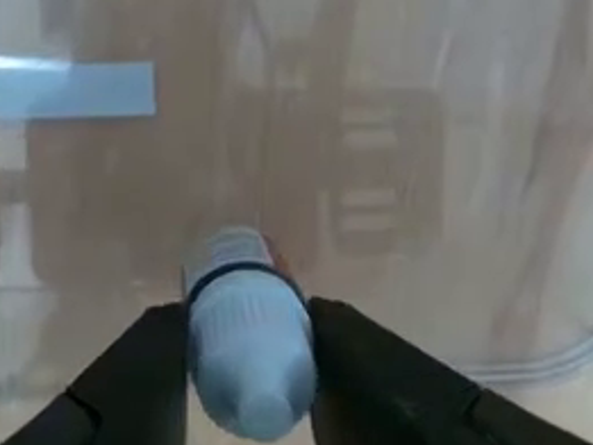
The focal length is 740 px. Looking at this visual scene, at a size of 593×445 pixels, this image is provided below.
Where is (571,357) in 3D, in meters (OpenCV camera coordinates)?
(0.052, 0.026, 0.154)

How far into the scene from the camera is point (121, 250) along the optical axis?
0.130 meters

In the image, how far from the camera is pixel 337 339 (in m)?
0.092

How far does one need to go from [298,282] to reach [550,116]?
0.054 m

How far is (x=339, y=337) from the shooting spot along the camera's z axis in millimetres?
93

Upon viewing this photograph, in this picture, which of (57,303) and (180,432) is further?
(57,303)

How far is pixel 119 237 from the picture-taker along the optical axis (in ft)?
0.423

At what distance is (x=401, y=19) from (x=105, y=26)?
0.050 metres

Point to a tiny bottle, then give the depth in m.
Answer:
(248, 341), 0.093 m

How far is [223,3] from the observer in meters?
0.122

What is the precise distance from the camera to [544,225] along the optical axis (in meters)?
0.145

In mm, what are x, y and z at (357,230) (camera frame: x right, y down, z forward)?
(10, 1, 138)

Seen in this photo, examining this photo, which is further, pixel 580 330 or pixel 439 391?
pixel 580 330

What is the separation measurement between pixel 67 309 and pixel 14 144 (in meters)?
0.032

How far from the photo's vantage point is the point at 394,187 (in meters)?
0.137

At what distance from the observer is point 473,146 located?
0.452 feet

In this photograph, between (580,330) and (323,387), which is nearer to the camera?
(323,387)
